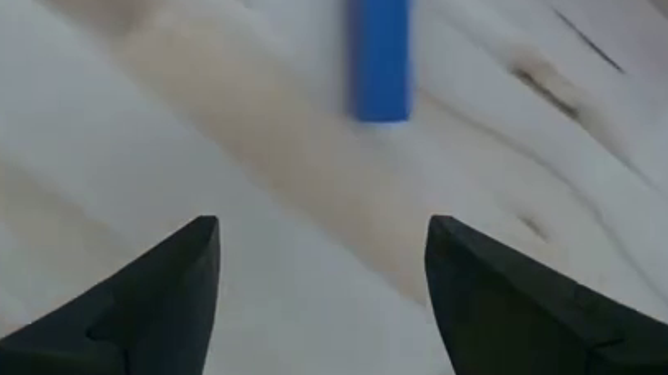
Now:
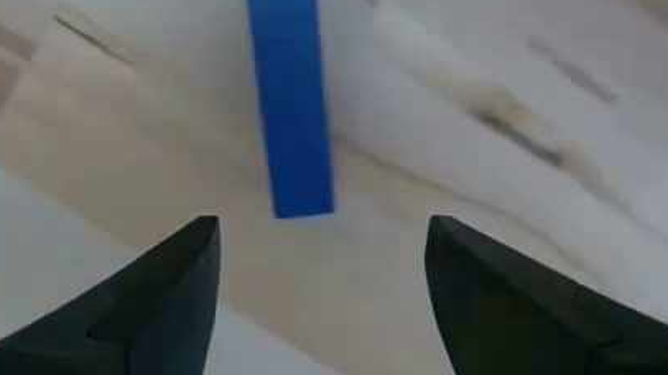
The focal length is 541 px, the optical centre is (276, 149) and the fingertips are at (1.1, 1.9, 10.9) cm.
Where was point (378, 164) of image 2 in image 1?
[432, 101]
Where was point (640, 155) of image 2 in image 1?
[642, 118]
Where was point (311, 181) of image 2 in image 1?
[389, 95]
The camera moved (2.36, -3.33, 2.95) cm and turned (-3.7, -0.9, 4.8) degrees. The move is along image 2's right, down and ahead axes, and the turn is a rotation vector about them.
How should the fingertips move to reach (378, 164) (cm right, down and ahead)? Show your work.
In image 1: (432, 101)
Lens distortion: small
With the camera's turn undone = (432, 101) rotated by (3.7, 0.9, -4.8) degrees = (437, 52)
Parallax in y = 52 − 164 = -112 px
Pixels from centre = 52 − 149 = -97 px
Depth = (focal length × move down − pixels from centre × move ahead) ÷ parallax = (541 × (-3.33) − (-97) × 2.95) ÷ (-112) = (-1801.53 − (-286.15)) ÷ (-112) = -1515.38 ÷ (-112) = 13.5 cm
Right of the camera = (x − centre x) × depth ÷ focal length = (378 − 276) × 13.5 ÷ 541 = 2.5 cm
Down from the camera = (y − centre y) × depth ÷ focal length = (164 − 149) × 13.5 ÷ 541 = 0.4 cm
From the fingertips = (right, down, depth) − fingertips = (2.5, 0.4, 13.5) − (1.1, 1.9, 10.9) = (1.4, -1.5, 2.6) cm
Between the fingers? no
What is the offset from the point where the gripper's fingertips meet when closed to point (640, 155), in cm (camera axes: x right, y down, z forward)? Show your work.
In image 1: (642, 118)
Lens distortion: small
With the camera's turn undone = (642, 118) rotated by (3.7, 0.9, -4.8) degrees = (652, 51)
Parallax in y = 51 − 155 = -104 px
Pixels from centre = 51 − 149 = -98 px
Depth = (focal length × move down − pixels from centre × move ahead) ÷ parallax = (541 × (-3.33) − (-98) × 2.95) ÷ (-104) = (-1801.53 − (-289.1)) ÷ (-104) = -1512.43 ÷ (-104) = 14.5 cm
Right of the camera = (x − centre x) × depth ÷ focal length = (640 − 276) × 14.5 ÷ 541 = 9.8 cm
Down from the camera = (y − centre y) × depth ÷ focal length = (155 − 149) × 14.5 ÷ 541 = 0.2 cm
From the fingertips = (right, down, depth) − fingertips = (9.8, 0.2, 14.5) − (1.1, 1.9, 10.9) = (8.7, -1.7, 3.6) cm
Between the fingers? no
